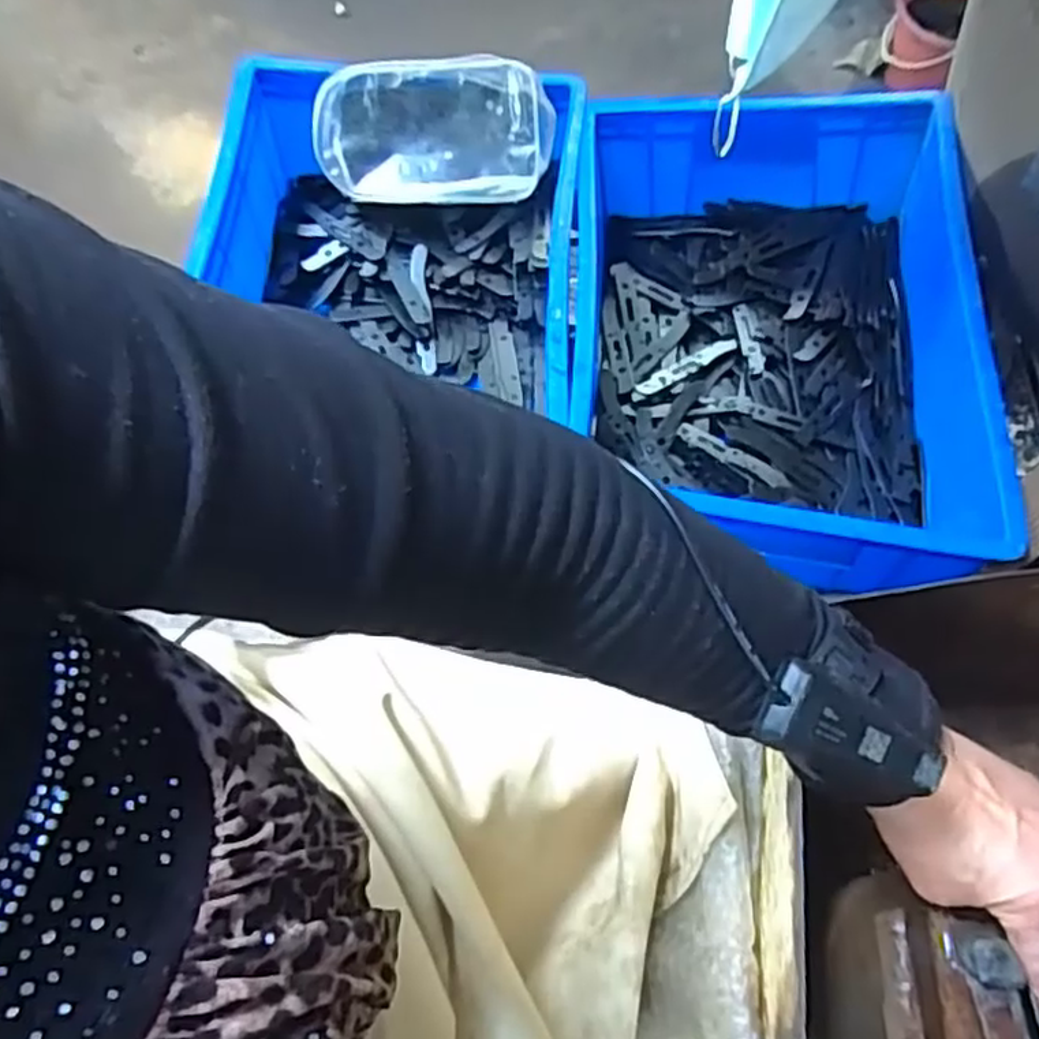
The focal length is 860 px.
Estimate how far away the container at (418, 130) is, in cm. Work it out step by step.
Edge pixels: (312, 130), (555, 130)
Real size ≈ 21.6 cm
Size in pixels = 555 - 312 = 243 px
Depth = focal length × real size / size in pixels = 860 × 21.6 / 243 = 76.4 cm
